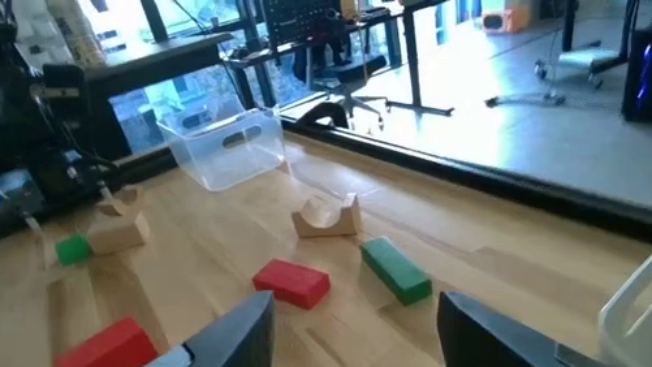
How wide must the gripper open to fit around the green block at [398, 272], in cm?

Roughly 2.5 centimeters.

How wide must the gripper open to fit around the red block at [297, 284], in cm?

Roughly 3.3 centimeters.

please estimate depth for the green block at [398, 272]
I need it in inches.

Roughly 12.8 inches.

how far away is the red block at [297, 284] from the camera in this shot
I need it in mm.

Roughly 340 millimeters.

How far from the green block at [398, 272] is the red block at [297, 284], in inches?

Roughly 3.2 inches.

